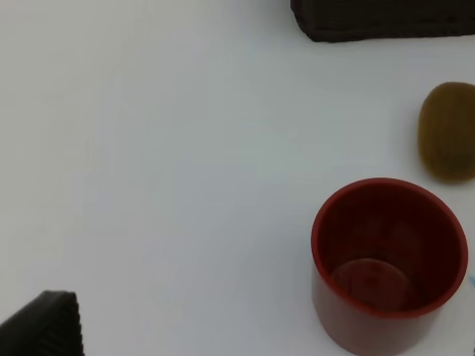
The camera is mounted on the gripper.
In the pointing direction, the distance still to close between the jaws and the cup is twenty-five centimetres.
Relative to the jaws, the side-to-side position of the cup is eight centimetres to the right.
